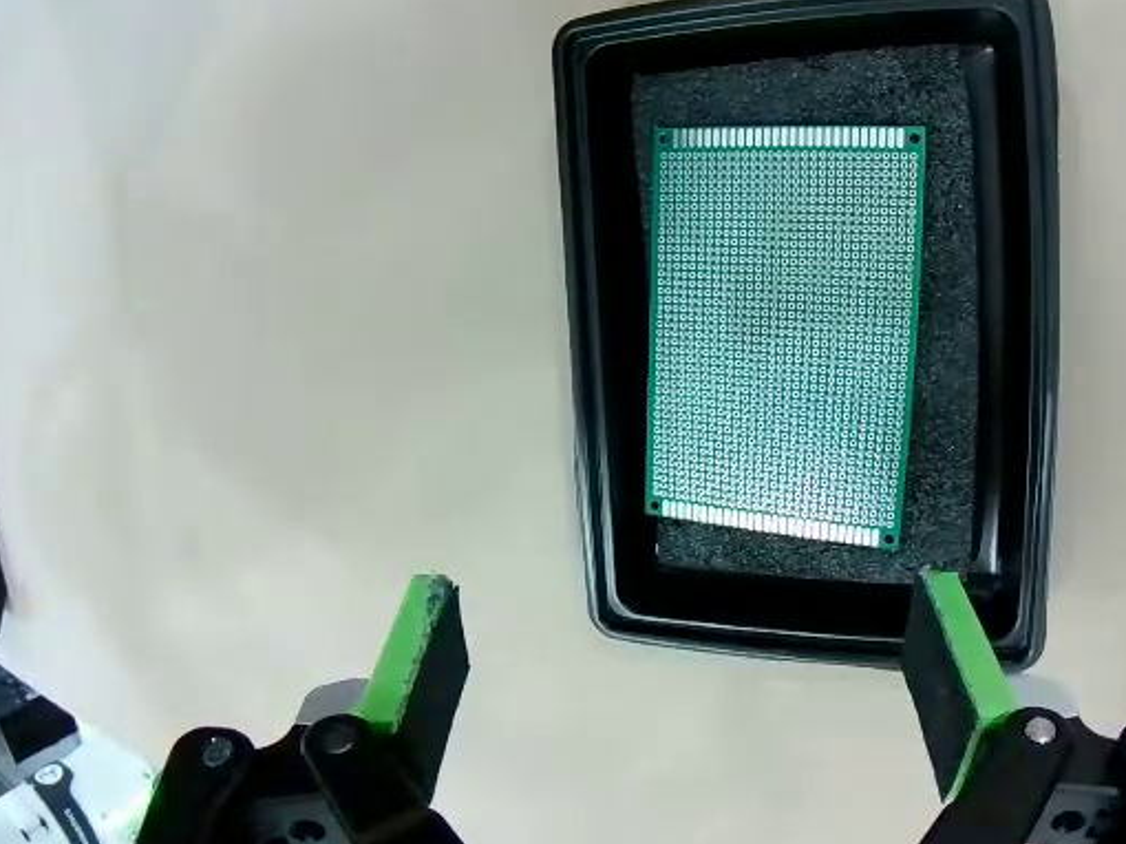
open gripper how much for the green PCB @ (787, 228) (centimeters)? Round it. The physical width of the green PCB @ (787, 228) comes out to 8 cm.
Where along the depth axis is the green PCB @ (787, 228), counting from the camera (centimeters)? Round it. The green PCB @ (787, 228) has a depth from the camera of 23 cm.
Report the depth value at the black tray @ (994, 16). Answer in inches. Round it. Looking through the camera, the black tray @ (994, 16) is about 7 in away.
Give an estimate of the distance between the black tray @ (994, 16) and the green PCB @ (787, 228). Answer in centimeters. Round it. A string stretched from the black tray @ (994, 16) to the green PCB @ (787, 228) would measure 9 cm.
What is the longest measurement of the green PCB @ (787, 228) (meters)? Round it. Measured end to end, the green PCB @ (787, 228) is approximately 0.12 m.
